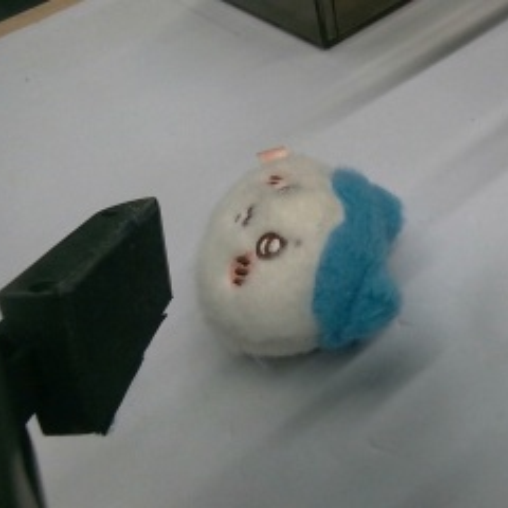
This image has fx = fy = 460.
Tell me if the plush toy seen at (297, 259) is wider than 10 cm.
no
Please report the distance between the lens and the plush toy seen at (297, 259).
~11.5 cm
